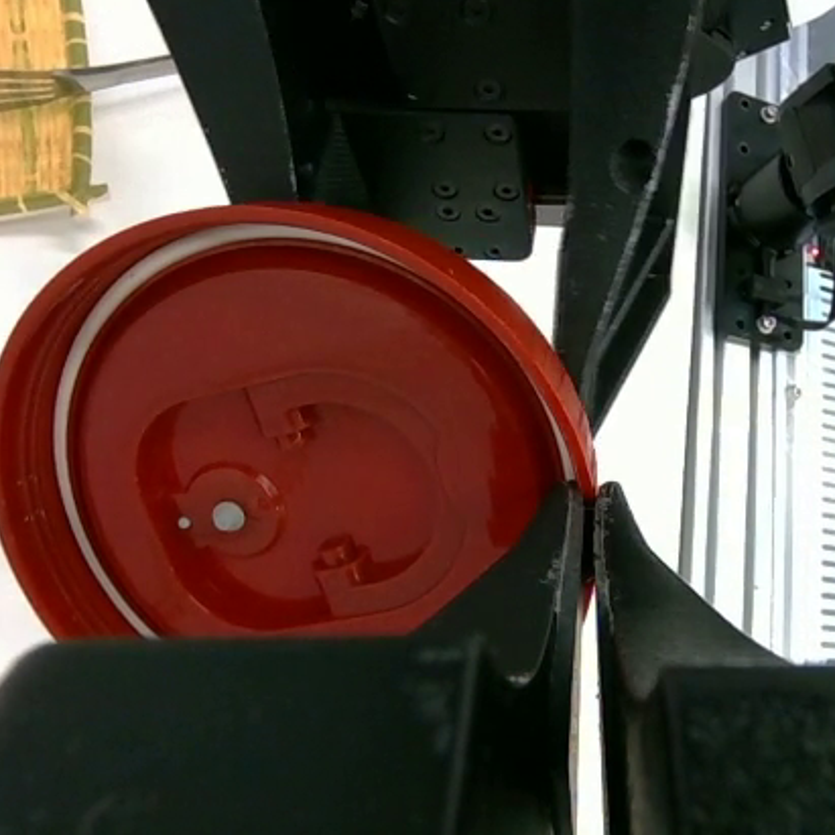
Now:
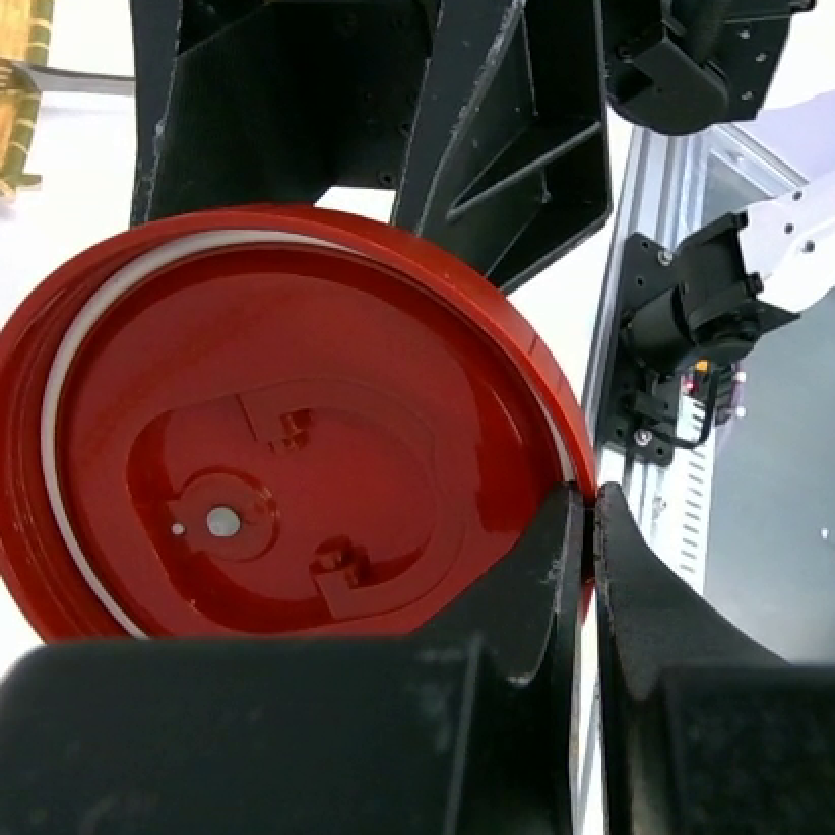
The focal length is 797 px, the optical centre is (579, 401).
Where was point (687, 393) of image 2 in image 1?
[812, 262]
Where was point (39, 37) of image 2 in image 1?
[75, 33]
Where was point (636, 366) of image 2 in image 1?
[751, 247]
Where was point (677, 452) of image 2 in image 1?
[806, 334]
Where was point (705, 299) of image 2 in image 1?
[815, 170]
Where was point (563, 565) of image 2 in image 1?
on the gripper
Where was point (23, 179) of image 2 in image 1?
[91, 192]
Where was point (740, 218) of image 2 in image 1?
out of view
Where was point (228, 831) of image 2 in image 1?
on the gripper
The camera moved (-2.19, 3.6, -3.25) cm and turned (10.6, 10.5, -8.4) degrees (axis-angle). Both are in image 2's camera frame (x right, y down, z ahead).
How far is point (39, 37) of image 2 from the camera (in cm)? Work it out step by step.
In image 1: (75, 33)
Lens distortion: small
Corrected for the turn = (75, 33) rotated by (-10.6, -10.5, 8.4) degrees = (-50, 81)
Disparity in x = -50 - 39 = -89 px
Pixels from centre = -50 - 579 = -629 px
Depth = (focal length * move right - pixels from centre * move ahead) / disparity = (797 * (-2.19) - (-629) * (-3.25)) / (-89) = (-1745.43 - 2044.25) / (-89) = -3789.68 / (-89) = 42.6 cm
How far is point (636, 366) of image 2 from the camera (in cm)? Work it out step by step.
In image 1: (751, 247)
Lens distortion: small
Corrected for the turn = (751, 247) rotated by (-10.6, -10.5, 8.4) degrees = (610, 413)
Disparity in y = 413 - 366 = 47 px
Pixels from centre = 413 - 401 = 12 px
Depth = (focal length * move down - pixels from centre * move ahead) / disparity = (797 * 3.6 - 12 * (-3.25)) / 47 = (2869.2 - (-39)) / 47 = 2908.2 / 47 = 61.9 cm
